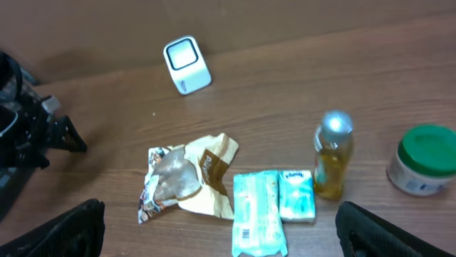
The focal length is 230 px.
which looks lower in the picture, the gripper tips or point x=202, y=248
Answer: Point x=202, y=248 is lower in the picture.
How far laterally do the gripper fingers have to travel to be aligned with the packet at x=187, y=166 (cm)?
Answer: Looks like 6.7 centimeters to the left.
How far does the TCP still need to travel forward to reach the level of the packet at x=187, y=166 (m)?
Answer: 0.262 meters from the fingertips.
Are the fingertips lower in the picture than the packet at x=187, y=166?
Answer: Yes.
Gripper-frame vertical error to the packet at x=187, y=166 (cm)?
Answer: Shift 15.5 centimeters down.
